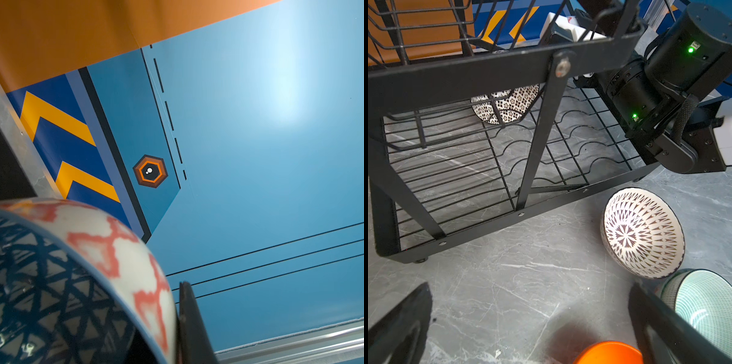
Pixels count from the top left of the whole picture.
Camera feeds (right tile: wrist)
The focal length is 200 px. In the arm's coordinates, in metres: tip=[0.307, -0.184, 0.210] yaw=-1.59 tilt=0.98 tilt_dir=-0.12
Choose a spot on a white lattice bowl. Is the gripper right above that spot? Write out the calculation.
White lattice bowl: at (641, 233)
Going straight down, the gripper lands at: (507, 298)
Offset right in the picture ≈ 0.203 m
Offset up in the picture ≈ 0.081 m
Picture right, in the arm's axes = (cos(yaw), sin(yaw)) = (cos(-1.59), sin(-1.59)) = (-0.019, -1.000)
Picture up, in the arm's axes = (-sin(yaw), cos(yaw)) = (1.000, -0.019)
Move = offset right · picture right + offset up · picture up = 0.203 · (-0.019, -1.000) + 0.081 · (1.000, -0.019) = (0.077, -0.205) m
Goal = tip + move = (0.307, -0.184) + (0.077, -0.205) = (0.384, -0.389) m
Distance to move = √(0.077² + (-0.205)²) = 0.219 m
Lined up (within 0.02 m)? 0.219 ≥ 0.02, so no
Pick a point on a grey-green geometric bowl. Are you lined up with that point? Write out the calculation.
Grey-green geometric bowl: at (716, 320)
Going straight down, the gripper lands at: (507, 298)
Offset right in the picture ≈ 0.269 m
Offset up in the picture ≈ -0.026 m
Picture right, in the arm's axes = (cos(yaw), sin(yaw)) = (cos(-1.59), sin(-1.59)) = (-0.019, -1.000)
Picture up, in the arm's axes = (-sin(yaw), cos(yaw)) = (1.000, -0.019)
Move = offset right · picture right + offset up · picture up = 0.269 · (-0.019, -1.000) + (-0.026) · (1.000, -0.019) = (-0.031, -0.269) m
Goal = tip + move = (0.307, -0.184) + (-0.031, -0.269) = (0.276, -0.453) m
Distance to move = √((-0.031)² + (-0.269)²) = 0.271 m
Lined up (within 0.02 m)? 0.271 ≥ 0.02, so no
